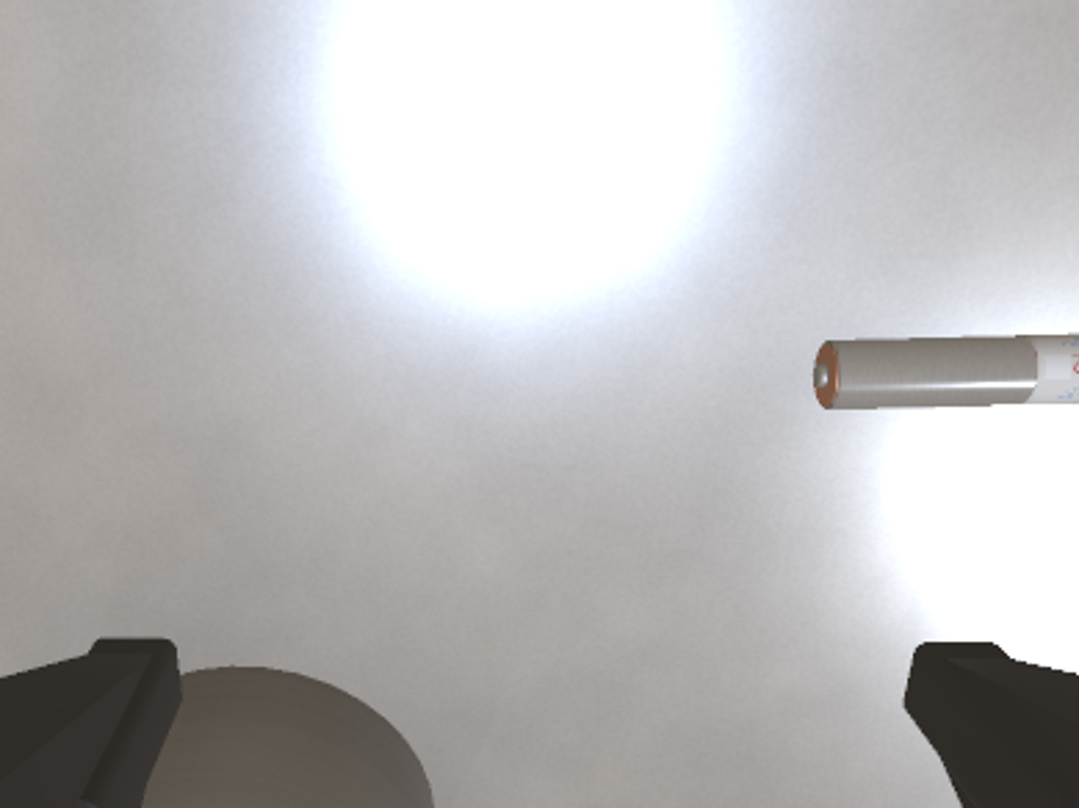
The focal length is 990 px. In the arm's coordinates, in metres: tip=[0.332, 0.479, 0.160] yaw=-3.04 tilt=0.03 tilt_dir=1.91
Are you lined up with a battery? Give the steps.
Battery: pixel (978, 372)
Going straight down, the gripper lands at: (502, 443)
Error right in the picture ≈ 0.069 m
Error up in the picture ≈ 0.015 m
Picture right, in the arm's axes = (cos(yaw), sin(yaw)) = (cos(-3.04), sin(-3.04)) = (-0.995, -0.101)
Picture up, in the arm's axes = (-sin(yaw), cos(yaw)) = (0.101, -0.995)
Move = error right * picture right + error up * picture up = 0.069 * (-0.995, -0.101) + 0.015 * (0.101, -0.995) = (-0.067, -0.022) m
Target = tip + move = (0.332, 0.479) + (-0.067, -0.022) = (0.265, 0.457) m
Distance to move = sqrt((-0.067)^2 + (-0.022)^2) = 0.071 m
Lined up (within 0.02 m)? 0.071 >= 0.02, so no
